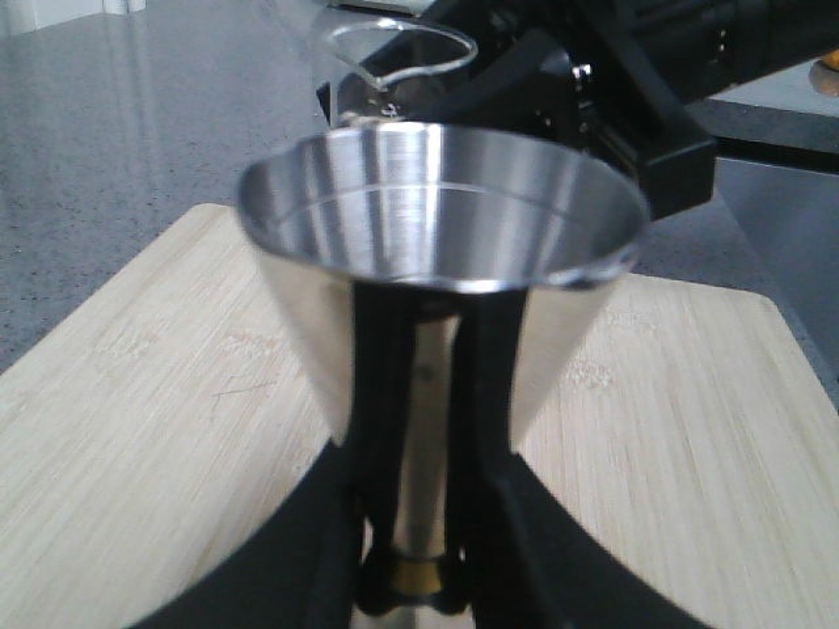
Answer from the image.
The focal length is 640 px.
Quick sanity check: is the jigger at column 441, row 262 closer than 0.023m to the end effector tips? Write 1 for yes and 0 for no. 0
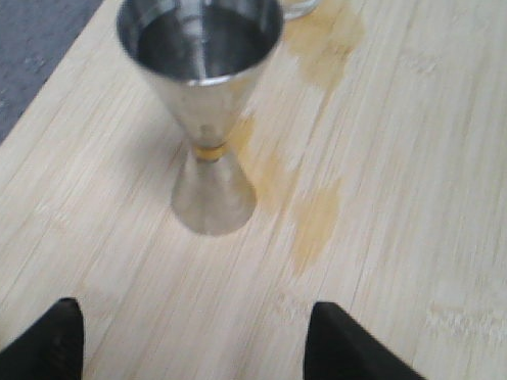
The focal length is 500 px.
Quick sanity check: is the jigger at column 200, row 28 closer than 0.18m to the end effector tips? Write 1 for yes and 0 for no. 1
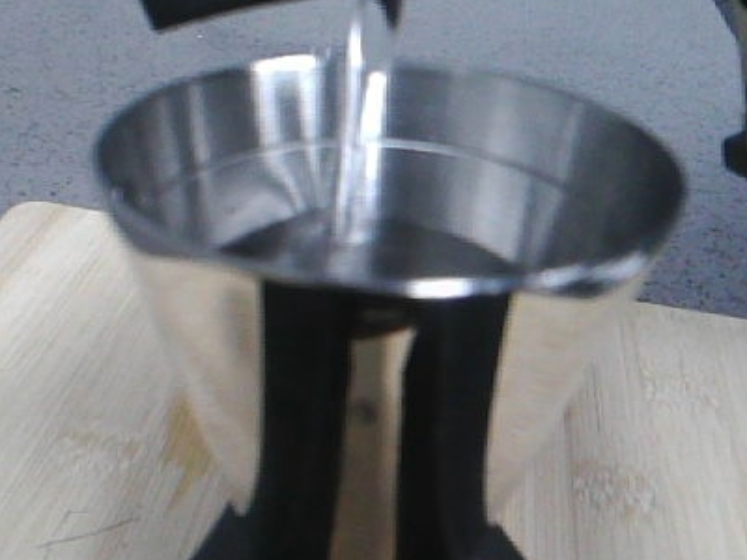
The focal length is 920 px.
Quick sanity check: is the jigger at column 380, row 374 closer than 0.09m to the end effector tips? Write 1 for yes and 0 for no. 1
